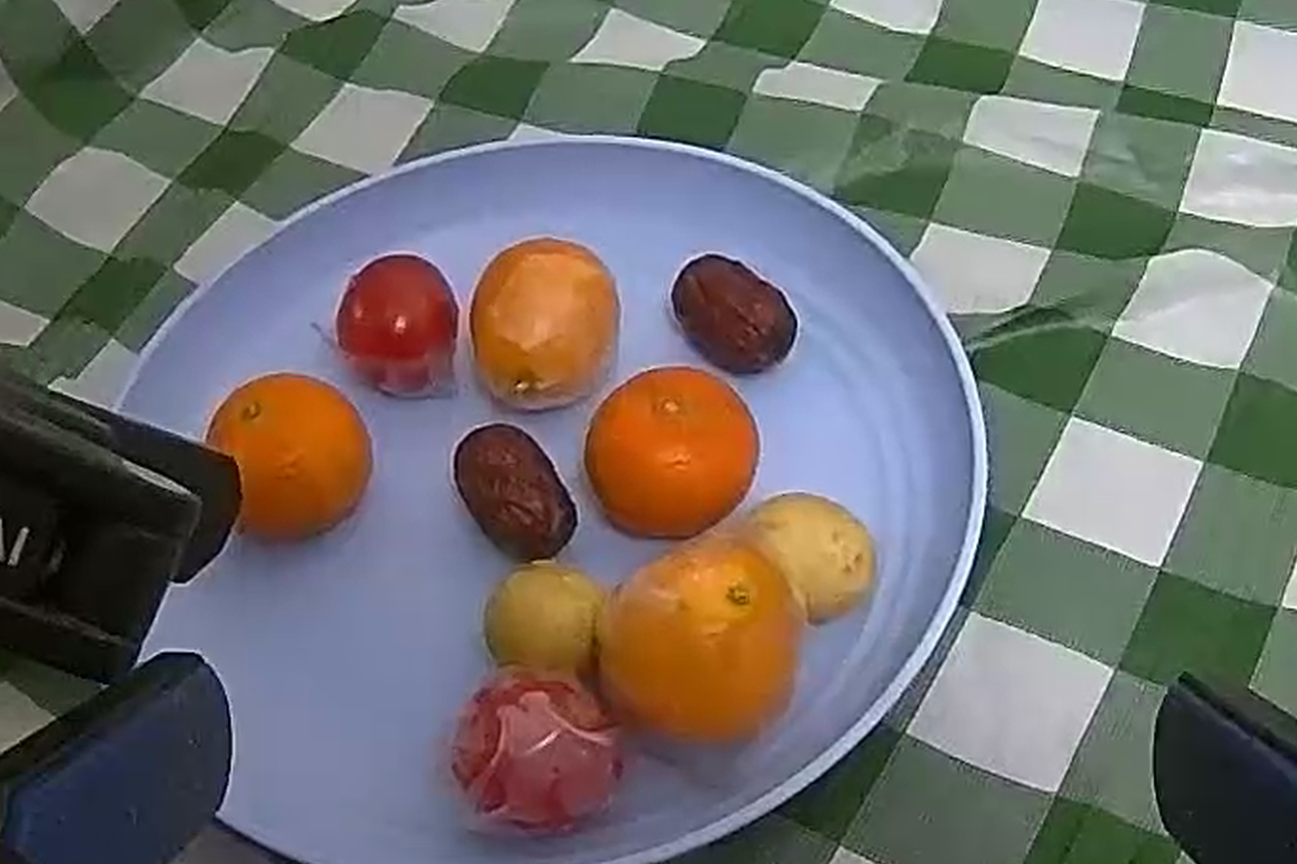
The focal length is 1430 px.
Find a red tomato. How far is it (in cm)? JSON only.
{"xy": [393, 323], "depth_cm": 33.4}
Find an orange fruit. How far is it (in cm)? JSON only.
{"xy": [668, 433], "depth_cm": 29.9}
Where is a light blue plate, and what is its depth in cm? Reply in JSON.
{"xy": [349, 641], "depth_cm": 29.7}
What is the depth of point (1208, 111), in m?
0.387
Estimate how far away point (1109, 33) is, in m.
0.414
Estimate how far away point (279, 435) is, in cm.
30.5
